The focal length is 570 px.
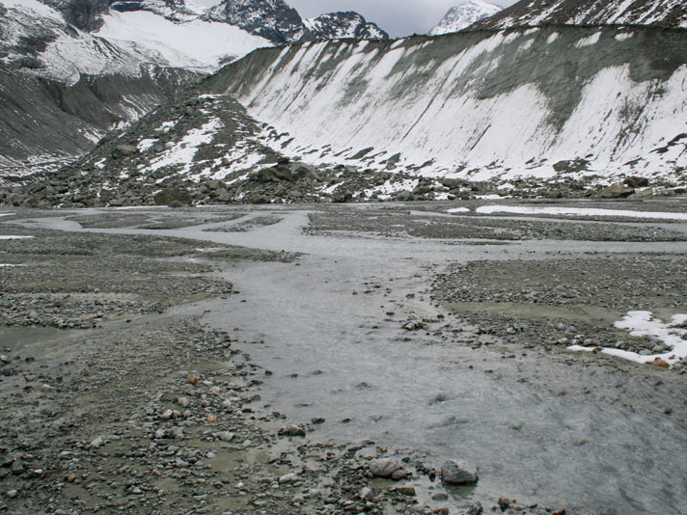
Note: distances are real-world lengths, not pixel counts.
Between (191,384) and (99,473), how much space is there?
2010 millimetres

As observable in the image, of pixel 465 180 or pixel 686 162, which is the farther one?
pixel 465 180

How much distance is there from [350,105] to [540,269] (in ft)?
166

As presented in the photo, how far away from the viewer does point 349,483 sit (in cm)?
469

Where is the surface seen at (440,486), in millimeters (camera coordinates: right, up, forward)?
(794, -1865, 4645)

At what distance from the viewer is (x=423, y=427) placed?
5700mm

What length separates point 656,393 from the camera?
6.11 meters

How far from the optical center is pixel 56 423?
584cm

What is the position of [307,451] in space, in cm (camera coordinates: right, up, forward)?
(-33, -177, 524)

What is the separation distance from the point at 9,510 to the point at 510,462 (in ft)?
13.2

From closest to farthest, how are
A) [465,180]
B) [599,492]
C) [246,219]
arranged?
1. [599,492]
2. [246,219]
3. [465,180]

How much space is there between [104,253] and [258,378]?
13230 millimetres

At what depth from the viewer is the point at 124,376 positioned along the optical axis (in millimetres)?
7138

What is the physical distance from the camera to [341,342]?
8553mm

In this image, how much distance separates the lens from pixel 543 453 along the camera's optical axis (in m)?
5.09

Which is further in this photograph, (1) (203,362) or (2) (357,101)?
(2) (357,101)

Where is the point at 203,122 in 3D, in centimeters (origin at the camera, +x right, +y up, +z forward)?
(-1581, 1523, 6419)

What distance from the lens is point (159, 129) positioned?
2541 inches

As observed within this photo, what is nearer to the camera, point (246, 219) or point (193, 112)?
point (246, 219)

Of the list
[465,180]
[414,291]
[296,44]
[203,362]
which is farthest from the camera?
[296,44]

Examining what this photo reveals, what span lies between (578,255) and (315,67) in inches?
2411

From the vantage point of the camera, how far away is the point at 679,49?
133 feet

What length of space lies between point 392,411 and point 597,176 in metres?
34.7
